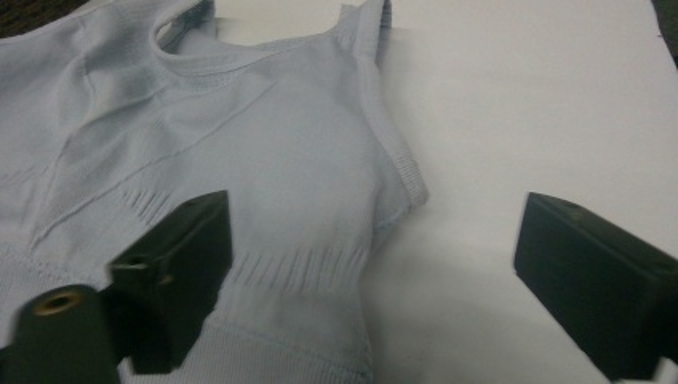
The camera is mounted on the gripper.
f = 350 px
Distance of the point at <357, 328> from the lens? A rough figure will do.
The depth is 0.15 m.
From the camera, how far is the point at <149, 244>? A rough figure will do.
Close to 0.07 m.
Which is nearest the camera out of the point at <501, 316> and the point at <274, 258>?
The point at <501, 316> is nearer the lens.
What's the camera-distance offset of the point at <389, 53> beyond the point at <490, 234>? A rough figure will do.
Roughly 0.10 m.
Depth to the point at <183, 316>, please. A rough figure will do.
Estimated at 0.07 m.
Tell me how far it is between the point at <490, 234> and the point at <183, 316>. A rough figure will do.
Best guess: 0.15 m.
